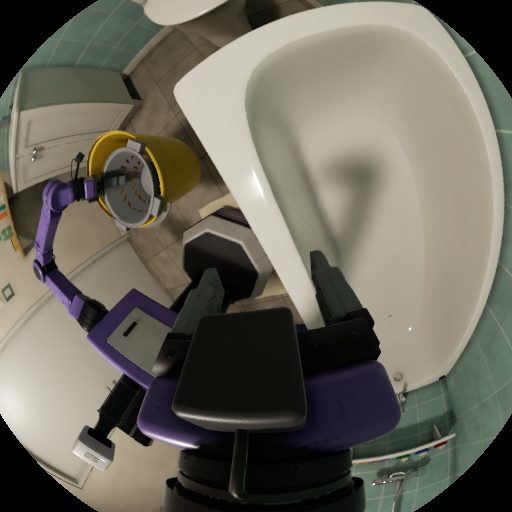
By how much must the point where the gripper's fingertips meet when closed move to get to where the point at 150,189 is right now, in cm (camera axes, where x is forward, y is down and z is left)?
(33.4, -23.0, 34.9)

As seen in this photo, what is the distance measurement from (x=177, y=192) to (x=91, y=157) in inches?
14.01

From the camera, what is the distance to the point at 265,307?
1.274 metres

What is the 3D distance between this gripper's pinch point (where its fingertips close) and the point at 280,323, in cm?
11.0

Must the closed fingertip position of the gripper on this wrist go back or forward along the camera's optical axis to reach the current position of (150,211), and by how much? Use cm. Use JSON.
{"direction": "forward", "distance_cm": 22.2}

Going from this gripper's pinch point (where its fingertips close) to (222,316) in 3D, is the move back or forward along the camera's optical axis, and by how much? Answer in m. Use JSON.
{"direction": "back", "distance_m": 0.102}

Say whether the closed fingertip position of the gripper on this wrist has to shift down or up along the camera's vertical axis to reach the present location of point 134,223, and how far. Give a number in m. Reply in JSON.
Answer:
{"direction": "up", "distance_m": 0.104}

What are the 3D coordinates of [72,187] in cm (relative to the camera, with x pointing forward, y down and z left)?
(26.5, -17.3, 46.4)

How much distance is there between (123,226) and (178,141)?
34.6 centimetres

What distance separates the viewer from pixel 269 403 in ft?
0.093

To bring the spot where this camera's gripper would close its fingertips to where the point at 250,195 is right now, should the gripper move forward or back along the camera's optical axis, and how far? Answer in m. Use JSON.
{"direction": "forward", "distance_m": 0.187}

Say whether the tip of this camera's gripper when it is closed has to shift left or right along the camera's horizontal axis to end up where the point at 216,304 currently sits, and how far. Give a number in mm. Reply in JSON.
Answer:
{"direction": "left", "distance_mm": 39}

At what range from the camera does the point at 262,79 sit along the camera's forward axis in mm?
246

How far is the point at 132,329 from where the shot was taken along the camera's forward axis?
0.390 m

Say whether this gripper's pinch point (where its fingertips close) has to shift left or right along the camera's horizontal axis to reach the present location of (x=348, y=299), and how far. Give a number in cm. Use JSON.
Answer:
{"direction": "right", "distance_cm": 4.3}

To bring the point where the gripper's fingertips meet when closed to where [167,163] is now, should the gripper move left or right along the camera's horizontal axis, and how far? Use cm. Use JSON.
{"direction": "left", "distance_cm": 23.8}

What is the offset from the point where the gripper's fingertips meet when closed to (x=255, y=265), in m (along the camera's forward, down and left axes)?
(0.644, 0.027, 0.010)

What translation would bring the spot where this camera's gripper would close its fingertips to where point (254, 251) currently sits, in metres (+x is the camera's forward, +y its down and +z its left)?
(0.637, -0.035, 0.014)

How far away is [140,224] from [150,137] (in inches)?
10.15

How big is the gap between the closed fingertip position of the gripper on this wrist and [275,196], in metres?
0.233
